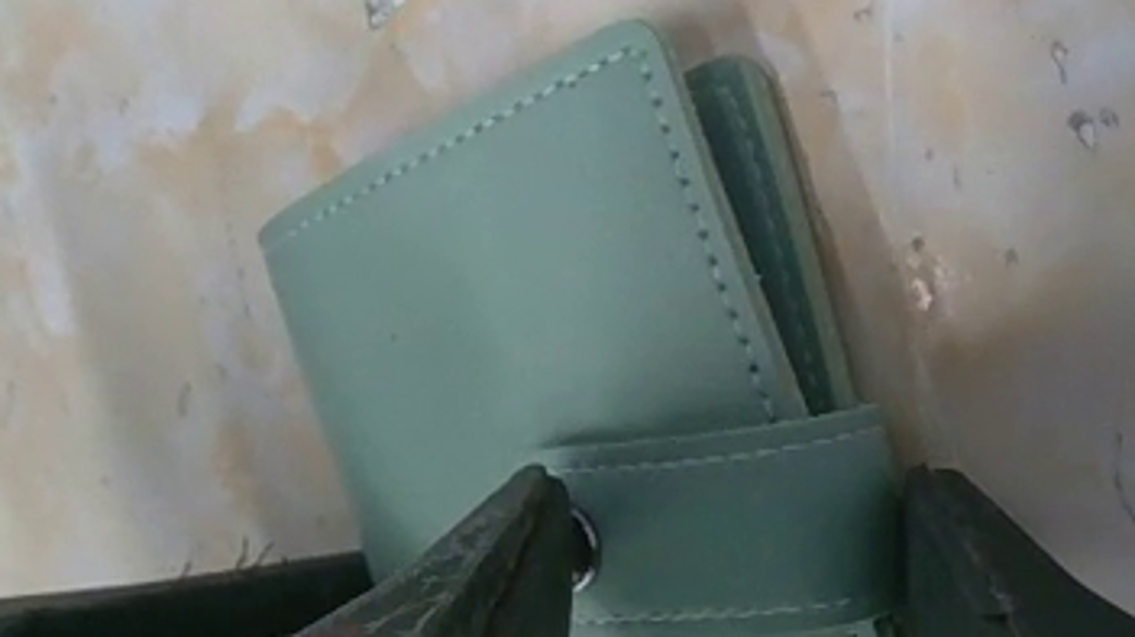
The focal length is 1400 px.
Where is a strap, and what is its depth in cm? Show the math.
Pixel: (735, 515)
Endpoints: (712, 434), (738, 632)
Size in the image = √((738 - 712)² + (632 - 434)²) = 200 px
Actual size ≈ 2.2 cm
Distance = focal length × actual size / size in the image = 1400 × 2.2 / 200 = 15.4 cm
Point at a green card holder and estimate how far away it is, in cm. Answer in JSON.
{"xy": [544, 276], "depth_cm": 16.0}
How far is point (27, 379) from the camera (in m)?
0.266
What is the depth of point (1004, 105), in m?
0.141
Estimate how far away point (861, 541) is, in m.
0.145
